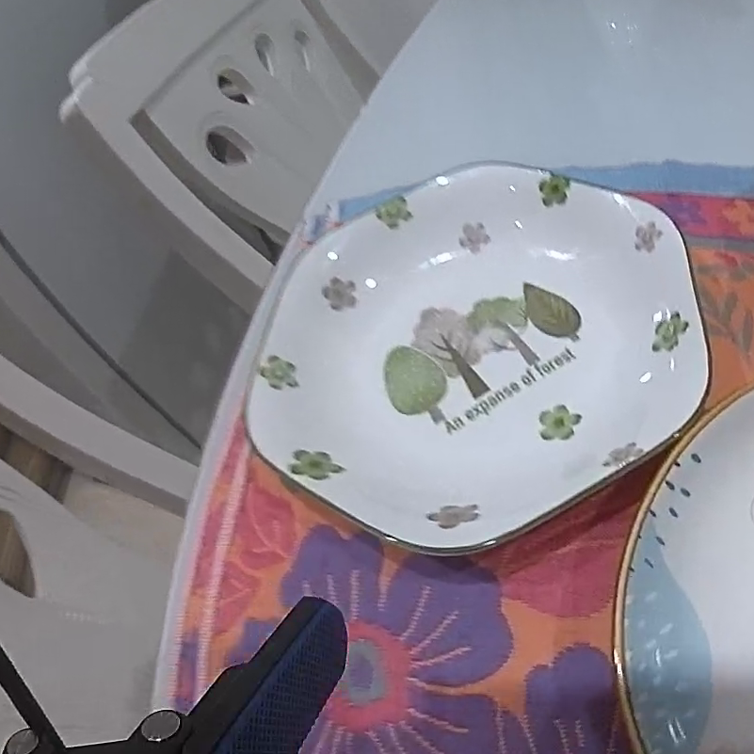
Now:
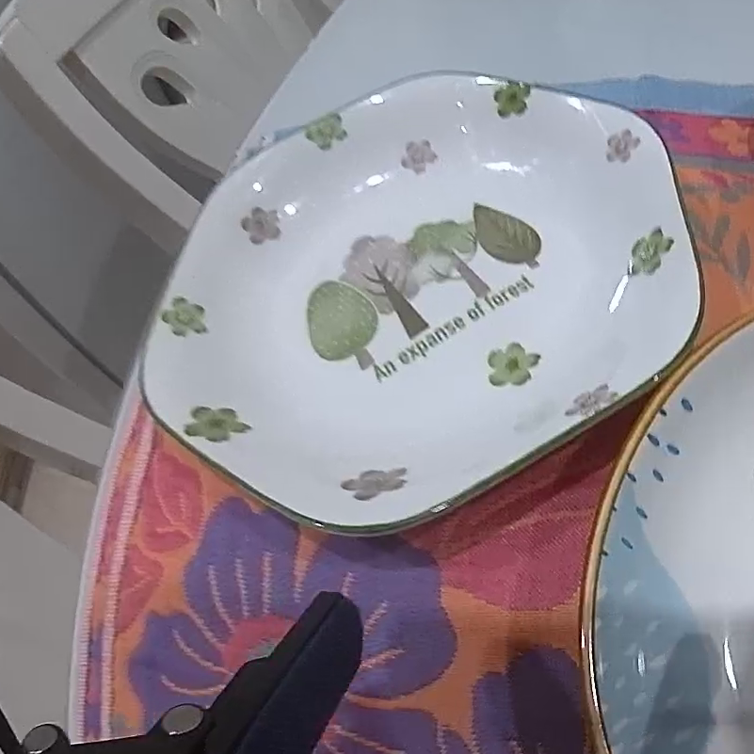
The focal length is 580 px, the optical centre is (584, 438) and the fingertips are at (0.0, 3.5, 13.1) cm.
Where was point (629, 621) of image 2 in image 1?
[650, 622]
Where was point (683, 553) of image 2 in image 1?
[693, 572]
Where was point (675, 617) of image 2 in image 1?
[685, 621]
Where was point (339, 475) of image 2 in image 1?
[423, 509]
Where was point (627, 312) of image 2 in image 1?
[651, 382]
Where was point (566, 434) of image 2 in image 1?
[602, 481]
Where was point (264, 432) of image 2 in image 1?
[354, 473]
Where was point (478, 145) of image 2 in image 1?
[526, 231]
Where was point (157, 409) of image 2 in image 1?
[263, 450]
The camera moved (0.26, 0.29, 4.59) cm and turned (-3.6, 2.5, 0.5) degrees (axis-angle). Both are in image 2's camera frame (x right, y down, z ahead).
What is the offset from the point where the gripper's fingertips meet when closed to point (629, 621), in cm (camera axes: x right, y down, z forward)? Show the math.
In image 1: (650, 622)
Lens distortion: small
Without the rotation = (650, 622) rotated by (3.6, -2.5, -0.5) degrees = (625, 582)
Disparity in y = 582 − 621 = -39 px
Pixels from centre = 582 − 438 = 144 px
Depth = (focal length × move down − pixels from centre × move ahead) / disparity = (580 × 0.29 − 144 × 4.59) / (-39) = (168.2 − 660.96) / (-39) = -492.76 / (-39) = 12.6 cm
Right of the camera = (x − centre x) × depth / focal length = (629 − 584) × 12.6 / 580 = 1.0 cm
Down from the camera = (y − centre y) × depth / focal length = (621 − 438) × 12.6 / 580 = 4.0 cm
Offset = (right, down, depth) − fingertips = (1.0, 4.0, 12.6) − (0.0, 3.5, 13.1) = (1.0, 0.5, -0.5) cm
Would closing now pinch that exact spot? yes
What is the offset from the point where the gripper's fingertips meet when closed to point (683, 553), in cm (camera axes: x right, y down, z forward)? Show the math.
In image 1: (693, 572)
Lens distortion: too large to triangulate
Estimated depth ≈ 14.9 cm
Right of the camera = (x − centre x) × depth / focal length = (683 − 584) × 14.9 / 580 = 2.5 cm
Down from the camera = (y − centre y) × depth / focal length = (553 − 438) × 14.9 / 580 = 3.0 cm
Offset = (right, down, depth) − fingertips = (2.5, 3.0, 14.9) − (0.0, 3.5, 13.1) = (2.5, -0.5, 1.8) cm
Would closing now pinch that exact spot? no
